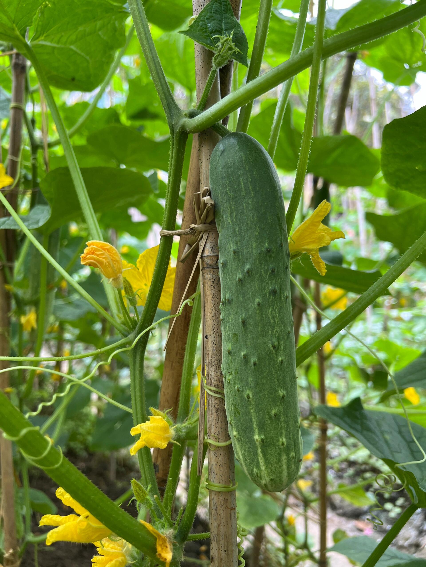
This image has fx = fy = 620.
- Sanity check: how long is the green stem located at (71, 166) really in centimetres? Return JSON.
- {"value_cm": 20.6}
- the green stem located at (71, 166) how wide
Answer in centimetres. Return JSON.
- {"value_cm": 0.7}
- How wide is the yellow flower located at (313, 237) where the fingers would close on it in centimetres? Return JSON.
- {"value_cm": 3.9}
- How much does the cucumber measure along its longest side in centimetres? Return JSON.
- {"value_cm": 19.3}
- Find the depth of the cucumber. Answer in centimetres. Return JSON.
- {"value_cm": 32.9}
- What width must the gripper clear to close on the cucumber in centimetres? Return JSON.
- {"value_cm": 3.7}
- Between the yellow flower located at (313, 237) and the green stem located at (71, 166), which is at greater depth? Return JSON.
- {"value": "green stem"}
